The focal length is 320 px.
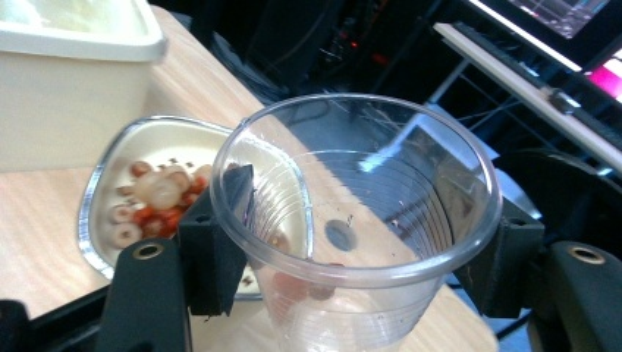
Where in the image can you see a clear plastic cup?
(352, 220)

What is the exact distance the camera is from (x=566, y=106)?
3.967ft

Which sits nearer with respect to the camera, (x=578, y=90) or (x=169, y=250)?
(x=169, y=250)

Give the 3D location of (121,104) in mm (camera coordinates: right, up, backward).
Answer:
(-173, 65, -289)

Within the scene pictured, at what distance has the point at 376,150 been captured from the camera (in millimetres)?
127

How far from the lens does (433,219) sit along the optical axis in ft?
0.353

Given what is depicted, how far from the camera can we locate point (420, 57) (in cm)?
170.6

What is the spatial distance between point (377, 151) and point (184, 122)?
177 mm

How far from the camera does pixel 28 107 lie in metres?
0.250

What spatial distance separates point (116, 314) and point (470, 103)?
198.5cm

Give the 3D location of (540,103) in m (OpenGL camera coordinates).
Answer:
(0.848, 0.266, -1.166)

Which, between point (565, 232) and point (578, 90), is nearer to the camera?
point (565, 232)

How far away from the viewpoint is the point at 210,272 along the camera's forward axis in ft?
0.241

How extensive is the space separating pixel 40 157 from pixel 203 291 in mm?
312

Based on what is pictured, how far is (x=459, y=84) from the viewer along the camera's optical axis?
1.734 meters

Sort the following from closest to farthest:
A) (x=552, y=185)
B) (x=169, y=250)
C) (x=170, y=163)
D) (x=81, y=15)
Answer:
1. (x=169, y=250)
2. (x=170, y=163)
3. (x=81, y=15)
4. (x=552, y=185)

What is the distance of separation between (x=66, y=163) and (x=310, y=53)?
1394 mm

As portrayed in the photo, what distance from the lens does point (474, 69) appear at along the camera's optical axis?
5.433ft
